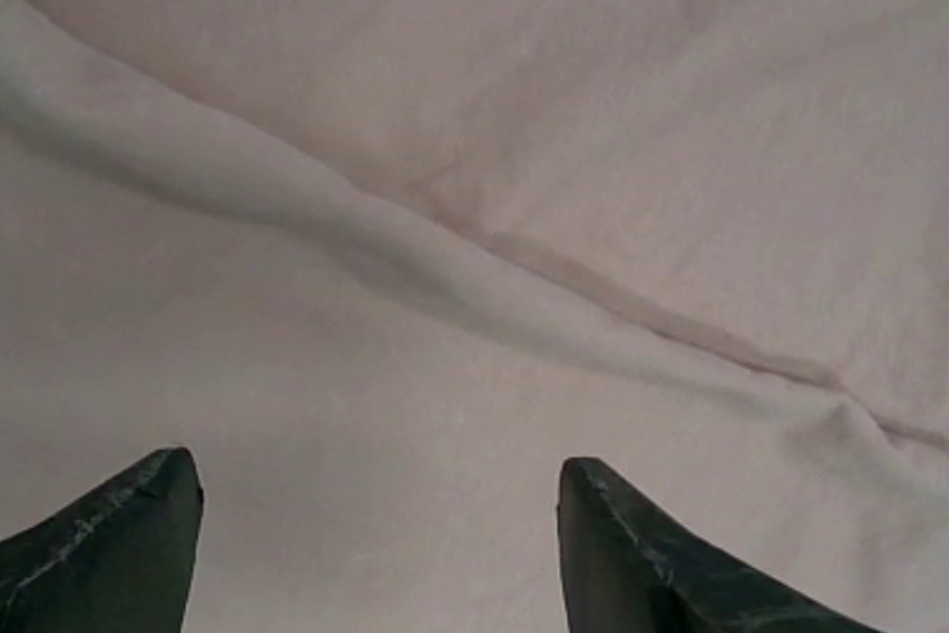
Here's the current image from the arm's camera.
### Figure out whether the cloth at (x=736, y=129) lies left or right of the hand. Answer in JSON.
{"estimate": "right"}

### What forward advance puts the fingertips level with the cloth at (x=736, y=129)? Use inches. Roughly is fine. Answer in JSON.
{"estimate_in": 3}

